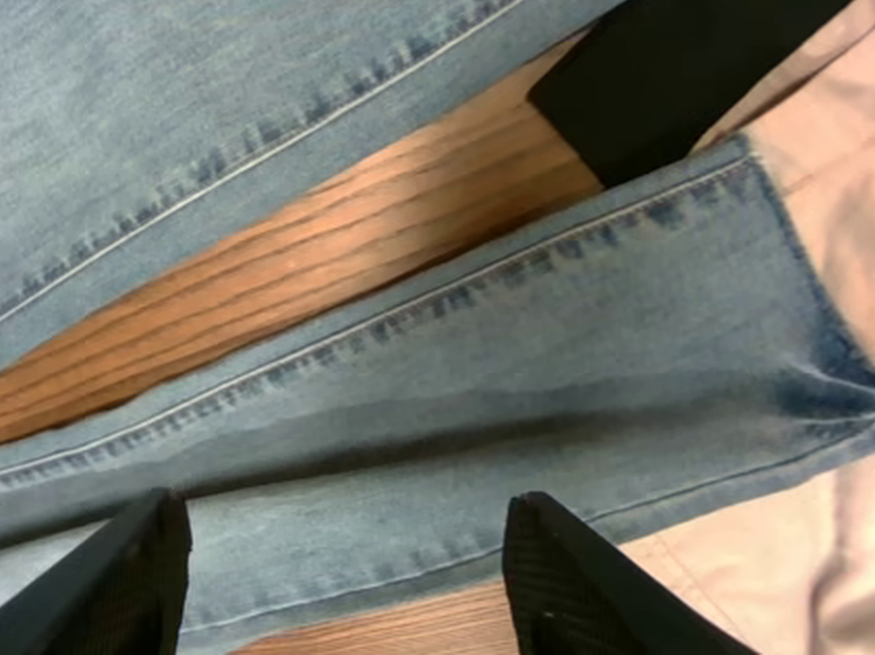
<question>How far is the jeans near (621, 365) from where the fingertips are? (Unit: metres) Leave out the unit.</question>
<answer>0.208</answer>
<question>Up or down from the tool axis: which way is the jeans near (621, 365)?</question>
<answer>down</answer>
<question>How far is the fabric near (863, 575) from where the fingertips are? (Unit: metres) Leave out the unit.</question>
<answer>0.282</answer>
